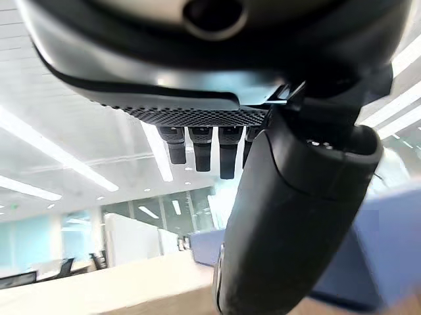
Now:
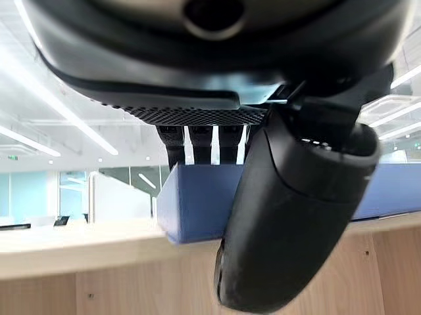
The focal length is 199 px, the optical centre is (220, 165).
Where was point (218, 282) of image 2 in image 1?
on the gripper
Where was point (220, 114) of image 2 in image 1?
on the gripper
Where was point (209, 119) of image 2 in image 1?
on the gripper
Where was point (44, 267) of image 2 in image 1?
out of view
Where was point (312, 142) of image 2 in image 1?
on the gripper
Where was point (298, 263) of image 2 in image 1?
on the gripper
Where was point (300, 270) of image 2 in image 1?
on the gripper
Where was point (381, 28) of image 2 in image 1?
on the gripper
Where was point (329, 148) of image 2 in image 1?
on the gripper
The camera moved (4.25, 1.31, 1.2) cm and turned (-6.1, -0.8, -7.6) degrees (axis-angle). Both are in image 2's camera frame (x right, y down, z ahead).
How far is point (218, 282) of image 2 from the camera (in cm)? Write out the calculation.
In image 1: it moves with the camera, so can't triangulate
Estimated depth ≈ 8.2 cm
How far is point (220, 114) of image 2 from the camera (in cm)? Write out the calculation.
In image 1: it moves with the camera, so can't triangulate
Estimated depth ≈ 8.0 cm
